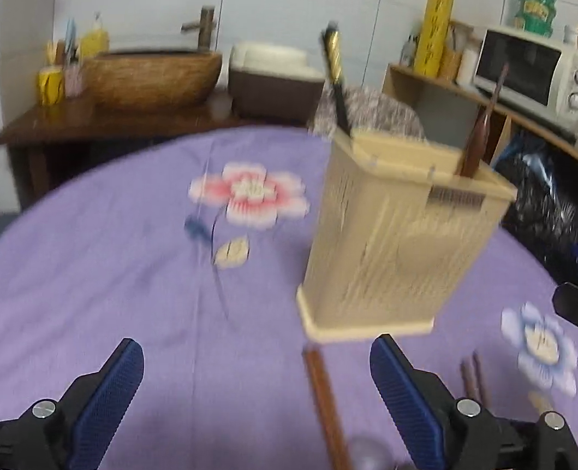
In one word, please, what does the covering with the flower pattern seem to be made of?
Fabric

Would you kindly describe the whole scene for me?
A beige container with utensils sticking out of it stands on a table covered in purple cloth with a flower pattern. Some brown sticks lie in front of it, and dark gripper fingers show along the lower part of the view. Behind it are a dark wooden table and shelves holding various household items.

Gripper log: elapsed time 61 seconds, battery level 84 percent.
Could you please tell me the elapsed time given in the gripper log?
61 seconds

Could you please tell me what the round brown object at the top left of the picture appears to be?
A brown bowl or basket

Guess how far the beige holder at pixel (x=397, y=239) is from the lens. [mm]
Roughly 211 mm

